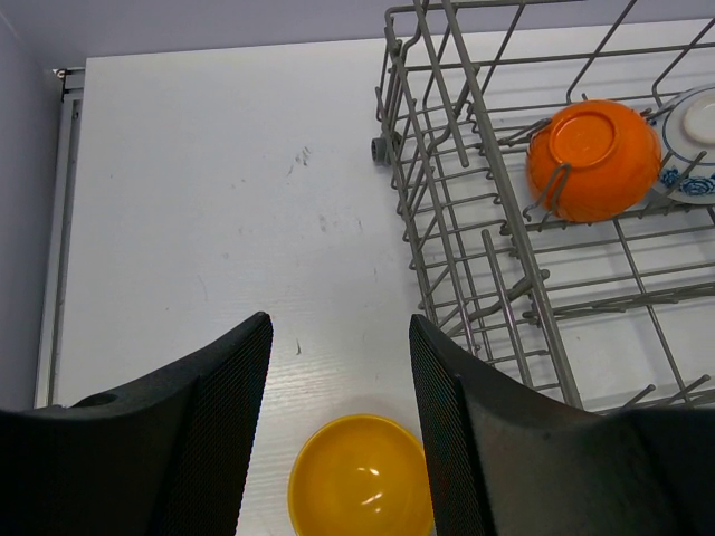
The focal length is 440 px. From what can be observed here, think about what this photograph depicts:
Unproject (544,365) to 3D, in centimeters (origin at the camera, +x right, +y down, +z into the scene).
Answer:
(18.1, 9.1, 41.7)

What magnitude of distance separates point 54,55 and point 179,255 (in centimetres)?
30.0

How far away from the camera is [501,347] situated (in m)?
0.419

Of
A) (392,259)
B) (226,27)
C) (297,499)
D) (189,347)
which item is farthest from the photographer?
(226,27)

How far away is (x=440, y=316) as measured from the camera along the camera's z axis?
0.427 metres

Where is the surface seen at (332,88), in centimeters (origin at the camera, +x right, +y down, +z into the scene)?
(-2.8, -21.7, 51.9)

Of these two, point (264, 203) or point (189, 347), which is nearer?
point (189, 347)

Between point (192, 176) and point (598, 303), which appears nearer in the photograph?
point (598, 303)

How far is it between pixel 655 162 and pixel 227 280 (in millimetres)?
406

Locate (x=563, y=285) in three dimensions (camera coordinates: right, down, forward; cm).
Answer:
(21.2, 1.5, 44.3)

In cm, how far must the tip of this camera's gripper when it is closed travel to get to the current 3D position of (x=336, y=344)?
27.3

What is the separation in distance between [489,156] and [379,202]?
24.9 centimetres

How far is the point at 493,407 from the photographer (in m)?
0.073

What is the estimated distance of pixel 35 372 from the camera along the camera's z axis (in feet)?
1.341

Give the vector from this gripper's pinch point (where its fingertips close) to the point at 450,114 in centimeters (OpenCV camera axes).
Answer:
(6.6, -11.6, 12.4)

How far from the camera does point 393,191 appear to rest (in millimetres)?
477

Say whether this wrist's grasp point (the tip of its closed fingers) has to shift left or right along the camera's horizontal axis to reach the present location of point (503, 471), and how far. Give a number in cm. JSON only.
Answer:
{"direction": "right", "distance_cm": 2.6}

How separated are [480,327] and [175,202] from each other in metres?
0.334

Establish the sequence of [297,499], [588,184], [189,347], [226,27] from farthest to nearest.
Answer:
1. [226,27]
2. [189,347]
3. [588,184]
4. [297,499]

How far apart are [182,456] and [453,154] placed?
1.522 ft

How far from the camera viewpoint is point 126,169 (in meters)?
0.468

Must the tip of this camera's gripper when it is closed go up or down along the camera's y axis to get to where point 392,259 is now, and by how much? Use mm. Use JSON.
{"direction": "up", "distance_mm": 29}

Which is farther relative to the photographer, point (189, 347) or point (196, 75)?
point (196, 75)

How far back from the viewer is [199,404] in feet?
0.277

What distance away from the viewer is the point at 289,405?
0.396 metres

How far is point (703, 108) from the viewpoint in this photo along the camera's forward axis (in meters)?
0.384

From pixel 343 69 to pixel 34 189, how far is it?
0.366m
